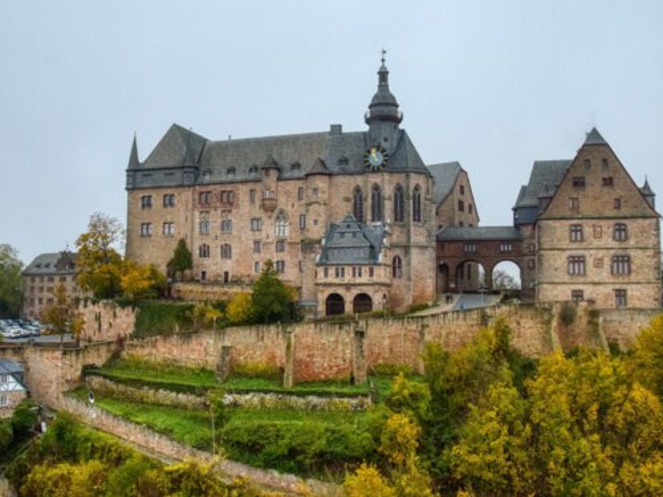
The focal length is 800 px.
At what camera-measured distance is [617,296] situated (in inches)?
1876

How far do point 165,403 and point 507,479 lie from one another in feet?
58.5

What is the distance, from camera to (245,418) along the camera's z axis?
36.3 m

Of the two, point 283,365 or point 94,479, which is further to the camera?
point 283,365

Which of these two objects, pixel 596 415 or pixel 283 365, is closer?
pixel 596 415

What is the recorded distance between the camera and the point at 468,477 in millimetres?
30064

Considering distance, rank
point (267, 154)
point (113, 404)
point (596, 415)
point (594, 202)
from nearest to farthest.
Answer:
point (596, 415) → point (113, 404) → point (594, 202) → point (267, 154)

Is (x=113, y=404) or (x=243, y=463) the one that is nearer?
(x=243, y=463)

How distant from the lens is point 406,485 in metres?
27.0

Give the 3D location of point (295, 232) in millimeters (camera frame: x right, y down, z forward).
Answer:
(-2668, -1164, 58704)

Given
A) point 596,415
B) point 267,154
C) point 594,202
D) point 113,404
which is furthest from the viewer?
point 267,154

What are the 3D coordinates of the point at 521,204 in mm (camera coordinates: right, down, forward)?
(13172, -3031, 55976)

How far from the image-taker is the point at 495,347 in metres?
39.3

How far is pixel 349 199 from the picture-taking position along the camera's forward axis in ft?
189

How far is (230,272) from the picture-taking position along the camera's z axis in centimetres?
6028

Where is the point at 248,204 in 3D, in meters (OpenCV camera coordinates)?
(-6.25, -3.30, 60.43)

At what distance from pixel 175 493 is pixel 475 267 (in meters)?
38.3

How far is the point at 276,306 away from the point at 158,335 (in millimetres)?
7619

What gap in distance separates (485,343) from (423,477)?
11.1 m

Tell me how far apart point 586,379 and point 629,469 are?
14.8ft

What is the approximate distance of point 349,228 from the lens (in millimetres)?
53792

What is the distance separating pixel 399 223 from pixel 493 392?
2577cm

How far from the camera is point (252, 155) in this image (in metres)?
61.8
